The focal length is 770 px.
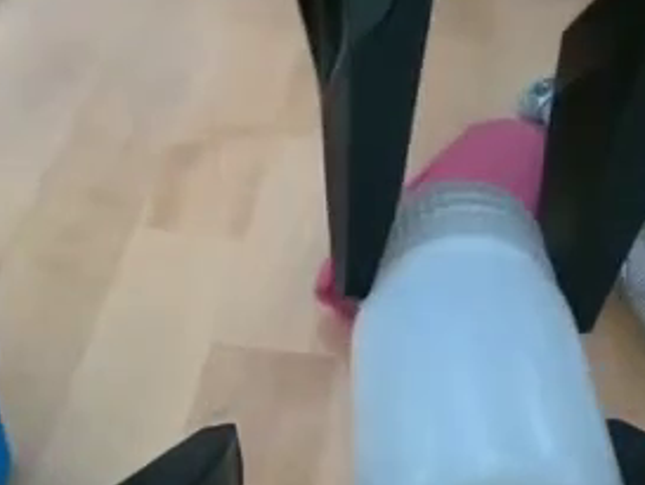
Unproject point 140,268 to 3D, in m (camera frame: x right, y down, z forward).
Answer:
(-0.071, 0.011, 0.303)

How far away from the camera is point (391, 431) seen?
0.283 ft

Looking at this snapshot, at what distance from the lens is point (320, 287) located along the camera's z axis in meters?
0.280

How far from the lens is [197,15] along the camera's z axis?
40.9 centimetres

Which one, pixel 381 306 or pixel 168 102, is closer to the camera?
pixel 381 306

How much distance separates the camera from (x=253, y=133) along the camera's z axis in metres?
0.350

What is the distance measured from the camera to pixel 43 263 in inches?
12.08

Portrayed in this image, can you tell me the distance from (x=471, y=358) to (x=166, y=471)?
3.8 cm

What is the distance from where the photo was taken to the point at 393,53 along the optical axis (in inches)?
4.27

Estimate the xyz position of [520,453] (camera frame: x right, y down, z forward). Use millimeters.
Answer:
(21, 22, 78)

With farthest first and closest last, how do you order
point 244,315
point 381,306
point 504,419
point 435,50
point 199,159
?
1. point 435,50
2. point 199,159
3. point 244,315
4. point 381,306
5. point 504,419

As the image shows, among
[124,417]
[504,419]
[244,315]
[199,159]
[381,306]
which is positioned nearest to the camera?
[504,419]

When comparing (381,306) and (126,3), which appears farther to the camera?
(126,3)

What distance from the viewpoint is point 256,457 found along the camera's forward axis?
0.249 metres

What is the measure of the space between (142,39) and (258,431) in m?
0.229

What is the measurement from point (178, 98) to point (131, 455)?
0.180m

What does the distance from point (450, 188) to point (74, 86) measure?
0.973 feet

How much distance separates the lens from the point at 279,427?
0.840 feet

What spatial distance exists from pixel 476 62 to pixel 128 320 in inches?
8.18

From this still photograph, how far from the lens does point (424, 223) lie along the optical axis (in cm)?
11.5

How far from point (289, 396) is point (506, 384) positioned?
0.608 feet

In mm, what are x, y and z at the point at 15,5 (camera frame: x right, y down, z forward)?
(-162, -124, 420)

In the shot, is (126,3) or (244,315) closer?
(244,315)
